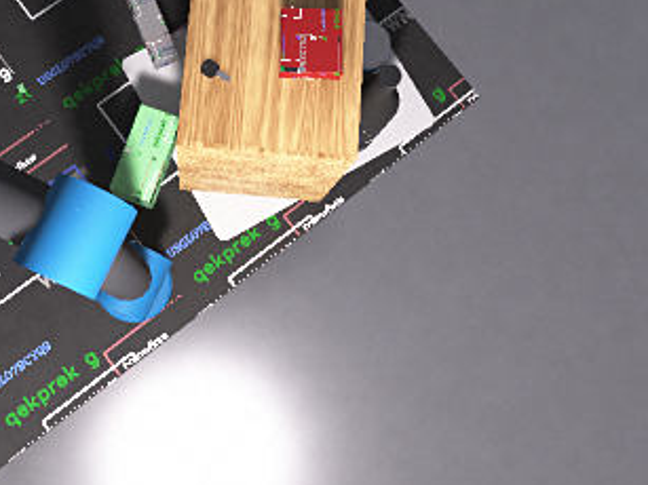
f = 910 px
**Can you tell how far the surface at (165, 289) is from the camera? No need to be exact.**
1.3 m

**The surface at (290, 186) — depth? No need to be exact.**
1.3 m

**What's the z-distance of the surface at (83, 281) from the camera? No need to be exact.**
0.8 m

**What is the distance between the camera and the surface at (627, 296)? No need to be exact.**
2.4 m

**How far into the scene is the surface at (435, 469), counting from the camera? No need to be exact.**
2.3 m

